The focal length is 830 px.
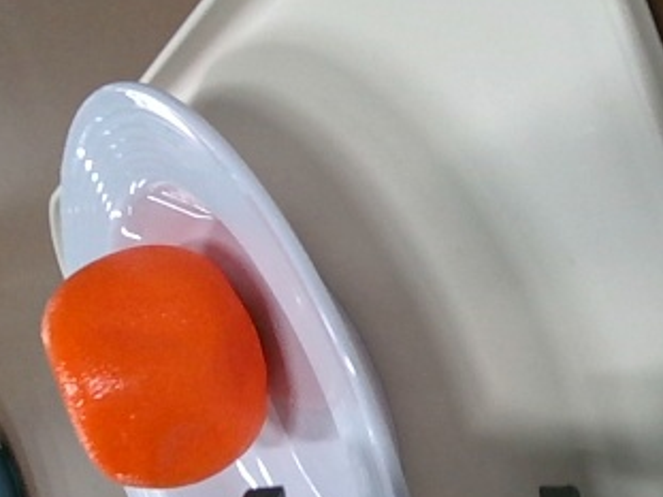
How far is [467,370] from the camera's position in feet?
0.64

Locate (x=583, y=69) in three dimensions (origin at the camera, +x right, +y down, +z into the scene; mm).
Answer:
(44, -32, 140)

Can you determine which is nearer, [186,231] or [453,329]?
[453,329]

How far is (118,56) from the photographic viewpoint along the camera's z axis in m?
0.35

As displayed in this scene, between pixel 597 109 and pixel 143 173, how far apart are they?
0.15 meters

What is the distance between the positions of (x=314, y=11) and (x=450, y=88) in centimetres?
5.3

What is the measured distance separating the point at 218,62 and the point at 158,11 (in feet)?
0.18

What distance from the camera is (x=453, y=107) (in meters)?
0.17

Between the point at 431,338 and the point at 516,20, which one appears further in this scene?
the point at 431,338

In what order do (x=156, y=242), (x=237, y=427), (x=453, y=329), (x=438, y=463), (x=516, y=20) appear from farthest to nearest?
(x=156, y=242) → (x=237, y=427) → (x=438, y=463) → (x=453, y=329) → (x=516, y=20)

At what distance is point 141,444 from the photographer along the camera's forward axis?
0.23 metres

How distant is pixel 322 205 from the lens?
231mm

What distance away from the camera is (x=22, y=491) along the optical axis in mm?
933

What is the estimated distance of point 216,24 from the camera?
0.24m

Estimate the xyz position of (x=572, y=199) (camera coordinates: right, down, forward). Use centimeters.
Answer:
(4.6, -0.9, 15.2)

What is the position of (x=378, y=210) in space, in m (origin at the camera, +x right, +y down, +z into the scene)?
(0.012, -0.010, 0.209)

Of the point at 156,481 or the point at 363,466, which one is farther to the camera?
the point at 156,481

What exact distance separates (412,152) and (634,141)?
6.4cm

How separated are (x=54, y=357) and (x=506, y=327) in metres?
0.13

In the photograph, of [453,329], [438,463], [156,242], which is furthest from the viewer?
[156,242]

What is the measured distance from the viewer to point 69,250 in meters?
0.32

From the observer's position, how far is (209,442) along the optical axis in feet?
0.78

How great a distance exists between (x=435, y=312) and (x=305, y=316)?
3.8cm
